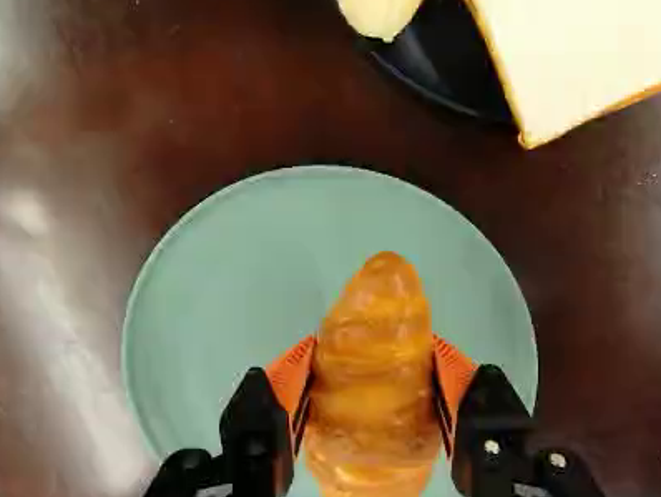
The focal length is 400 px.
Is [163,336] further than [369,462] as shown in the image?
Yes

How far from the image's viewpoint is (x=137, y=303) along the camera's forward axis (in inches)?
9.86

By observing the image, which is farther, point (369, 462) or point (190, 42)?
point (190, 42)

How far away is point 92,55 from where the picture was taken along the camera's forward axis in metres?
0.250

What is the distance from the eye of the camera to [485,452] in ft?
0.367

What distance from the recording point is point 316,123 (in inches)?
9.38

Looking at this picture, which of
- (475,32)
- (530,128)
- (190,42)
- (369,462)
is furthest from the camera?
(190,42)

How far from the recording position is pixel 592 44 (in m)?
0.176

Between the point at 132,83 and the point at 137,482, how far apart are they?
0.274 m

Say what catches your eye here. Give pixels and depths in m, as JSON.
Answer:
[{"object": "dark plate", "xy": [439, 68], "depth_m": 0.218}]

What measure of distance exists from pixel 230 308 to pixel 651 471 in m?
0.306

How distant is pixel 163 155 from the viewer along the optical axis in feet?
0.831

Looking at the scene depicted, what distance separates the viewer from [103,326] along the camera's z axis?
0.275m

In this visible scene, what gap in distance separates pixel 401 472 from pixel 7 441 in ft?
1.019

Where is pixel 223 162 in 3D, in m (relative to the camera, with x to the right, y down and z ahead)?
(-0.064, -0.051, 0.249)

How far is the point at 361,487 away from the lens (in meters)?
0.153

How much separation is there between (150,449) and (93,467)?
69 millimetres

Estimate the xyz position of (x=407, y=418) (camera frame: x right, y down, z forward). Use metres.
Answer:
(0.031, 0.068, 0.150)
